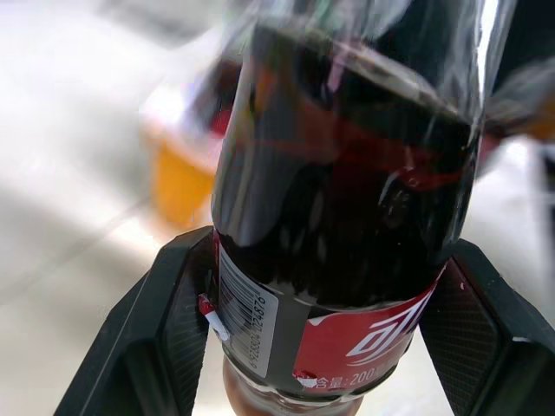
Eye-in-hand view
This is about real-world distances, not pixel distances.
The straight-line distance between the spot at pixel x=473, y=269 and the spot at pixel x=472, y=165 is 2.3 cm.
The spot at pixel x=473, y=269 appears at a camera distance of 7.0 cm.
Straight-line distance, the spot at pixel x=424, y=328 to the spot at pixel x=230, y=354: 4.6 cm.
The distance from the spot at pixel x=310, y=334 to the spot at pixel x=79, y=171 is 28.6 cm.
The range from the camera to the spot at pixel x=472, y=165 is 6.0 cm.
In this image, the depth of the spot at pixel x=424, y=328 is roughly 8.1 cm.
